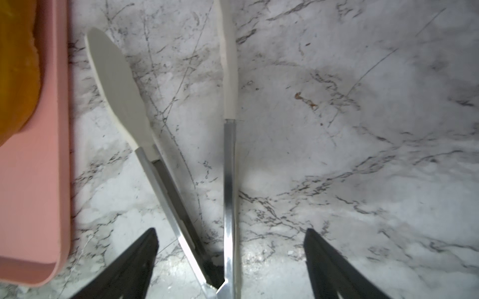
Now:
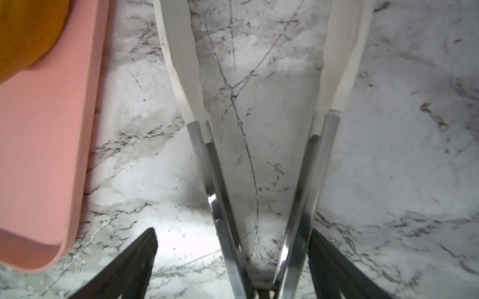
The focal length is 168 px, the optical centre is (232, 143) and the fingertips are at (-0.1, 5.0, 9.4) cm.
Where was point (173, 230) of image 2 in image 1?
[140, 231]
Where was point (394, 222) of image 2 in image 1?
[298, 186]
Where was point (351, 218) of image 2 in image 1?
[267, 191]
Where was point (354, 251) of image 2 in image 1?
[275, 216]
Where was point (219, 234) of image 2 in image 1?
[173, 225]
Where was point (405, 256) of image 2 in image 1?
[313, 212]
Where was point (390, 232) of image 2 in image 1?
[298, 195]
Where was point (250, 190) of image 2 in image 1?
[190, 186]
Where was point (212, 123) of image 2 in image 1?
[157, 142]
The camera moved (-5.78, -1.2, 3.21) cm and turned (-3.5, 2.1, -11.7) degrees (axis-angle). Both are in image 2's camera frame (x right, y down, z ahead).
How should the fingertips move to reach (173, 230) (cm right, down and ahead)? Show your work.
Same point in image 1: (140, 231)
Lens distortion: small
With the camera's turn undone = (140, 231) rotated by (3.5, -2.1, 11.7) degrees = (119, 199)
Shift in x = 119 - 173 = -54 px
Pixels from centre = 119 - 232 = -113 px
Depth = (focal length * move right - pixels from centre * move ahead) / shift = (168 * (-5.78) - (-113) * 3.21) / (-54) = (-971.04 - (-362.73)) / (-54) = -608.31 / (-54) = 11.3 cm
Right of the camera: about -4.0 cm
Down from the camera: about 5.5 cm
Offset = (right, down, depth) - fingertips = (-4.0, 5.5, 11.3) - (-0.1, 5.0, 9.4) = (-3.9, 0.5, 1.9) cm
Would the fingertips close on that exact spot? no
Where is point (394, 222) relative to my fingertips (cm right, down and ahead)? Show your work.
Same point in image 1: (298, 186)
Lens distortion: small
With the camera's turn undone = (298, 186) rotated by (3.5, -2.1, 11.7) degrees = (281, 186)
Shift in x = 281 - 394 = -113 px
Pixels from centre = 281 - 232 = 49 px
Depth = (focal length * move right - pixels from centre * move ahead) / shift = (168 * (-5.78) - 49 * 3.21) / (-113) = (-971.04 - 157.29) / (-113) = -1128.33 / (-113) = 10.0 cm
Right of the camera: about 9.7 cm
Down from the camera: about 4.4 cm
Offset = (right, down, depth) - fingertips = (9.7, 4.4, 10.0) - (-0.1, 5.0, 9.4) = (9.8, -0.6, 0.6) cm
Would the fingertips close on that exact spot? no
